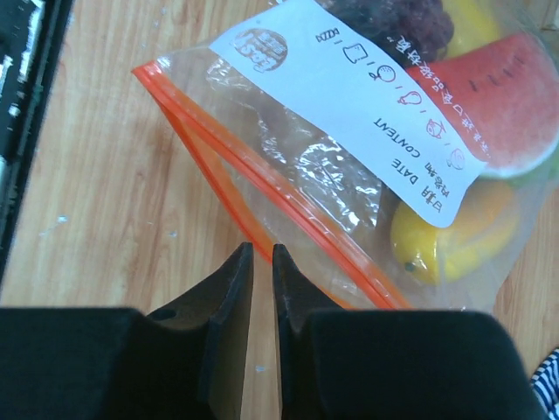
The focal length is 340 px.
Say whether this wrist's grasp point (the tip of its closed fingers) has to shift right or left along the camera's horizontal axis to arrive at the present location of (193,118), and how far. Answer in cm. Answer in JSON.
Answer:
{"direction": "left", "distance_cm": 3.1}

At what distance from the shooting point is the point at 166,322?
0.225 ft

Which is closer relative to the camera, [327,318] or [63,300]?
[327,318]

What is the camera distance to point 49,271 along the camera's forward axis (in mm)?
179

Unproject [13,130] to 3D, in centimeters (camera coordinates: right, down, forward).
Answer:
(-13.9, -4.1, 17.8)

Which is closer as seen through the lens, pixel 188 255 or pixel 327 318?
pixel 327 318

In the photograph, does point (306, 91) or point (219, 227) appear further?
point (219, 227)

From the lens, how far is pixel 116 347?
3.4 centimetres

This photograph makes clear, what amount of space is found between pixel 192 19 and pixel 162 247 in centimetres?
14.5

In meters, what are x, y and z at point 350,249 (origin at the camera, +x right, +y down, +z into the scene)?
(0.030, 0.017, 0.138)

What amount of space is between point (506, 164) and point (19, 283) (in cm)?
26.2

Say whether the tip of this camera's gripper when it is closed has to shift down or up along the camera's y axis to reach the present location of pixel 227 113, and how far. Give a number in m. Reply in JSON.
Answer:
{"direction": "up", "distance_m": 0.062}

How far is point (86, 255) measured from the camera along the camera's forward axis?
18.6 centimetres

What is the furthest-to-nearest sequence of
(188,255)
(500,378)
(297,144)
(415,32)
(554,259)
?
(554,259) > (188,255) > (415,32) > (297,144) > (500,378)

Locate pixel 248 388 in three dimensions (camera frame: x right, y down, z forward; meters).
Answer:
(-0.018, 0.114, 0.214)

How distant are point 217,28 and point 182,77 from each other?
8.2cm

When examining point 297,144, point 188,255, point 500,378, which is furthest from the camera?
point 188,255

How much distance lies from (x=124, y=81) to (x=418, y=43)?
6.45 inches

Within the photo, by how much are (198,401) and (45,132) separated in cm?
17.9

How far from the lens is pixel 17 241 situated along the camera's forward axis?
175 millimetres

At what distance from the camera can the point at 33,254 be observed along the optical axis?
17.7cm

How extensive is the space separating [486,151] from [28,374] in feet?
0.635

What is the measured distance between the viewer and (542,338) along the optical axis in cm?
32.2

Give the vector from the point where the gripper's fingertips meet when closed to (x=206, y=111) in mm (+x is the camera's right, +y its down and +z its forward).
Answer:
(-25, -63, 5)

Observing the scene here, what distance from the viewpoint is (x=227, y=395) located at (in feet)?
0.273

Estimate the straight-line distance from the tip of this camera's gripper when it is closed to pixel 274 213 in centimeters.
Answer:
7.8

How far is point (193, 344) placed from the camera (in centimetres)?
5.0
